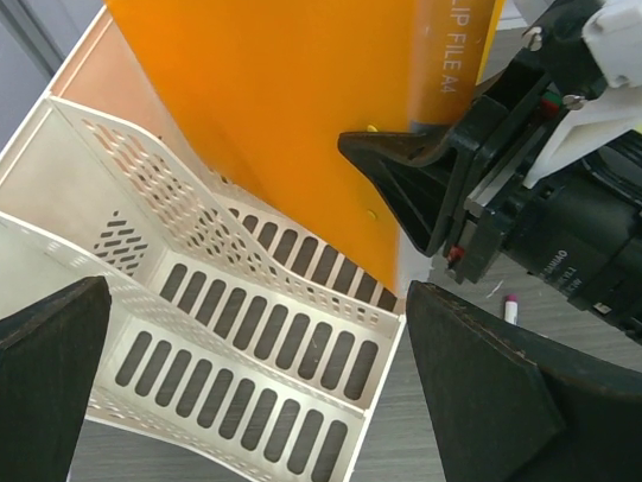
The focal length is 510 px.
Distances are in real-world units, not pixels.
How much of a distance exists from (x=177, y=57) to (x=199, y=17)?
0.063 metres

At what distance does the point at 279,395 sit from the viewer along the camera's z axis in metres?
0.492

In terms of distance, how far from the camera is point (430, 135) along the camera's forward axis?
0.740ft

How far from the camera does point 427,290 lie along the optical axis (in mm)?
138

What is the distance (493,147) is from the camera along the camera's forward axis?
176mm

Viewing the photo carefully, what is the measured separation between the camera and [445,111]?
0.225 metres

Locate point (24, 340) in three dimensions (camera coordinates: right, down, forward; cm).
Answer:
(-5.6, 1.9, 9.2)

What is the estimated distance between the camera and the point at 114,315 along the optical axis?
50.9 cm

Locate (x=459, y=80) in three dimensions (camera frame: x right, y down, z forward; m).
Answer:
(0.054, -0.063, 0.206)

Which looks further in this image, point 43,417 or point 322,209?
point 322,209

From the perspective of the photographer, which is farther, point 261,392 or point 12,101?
point 12,101

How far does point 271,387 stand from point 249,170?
21.7 cm

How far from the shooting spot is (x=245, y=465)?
46.2 centimetres

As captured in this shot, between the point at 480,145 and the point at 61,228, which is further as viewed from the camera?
the point at 61,228

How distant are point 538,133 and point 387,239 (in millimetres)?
191

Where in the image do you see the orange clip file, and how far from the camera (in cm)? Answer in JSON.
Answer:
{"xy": [272, 82], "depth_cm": 28.6}

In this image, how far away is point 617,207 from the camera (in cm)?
18.9

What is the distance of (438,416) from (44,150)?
316mm
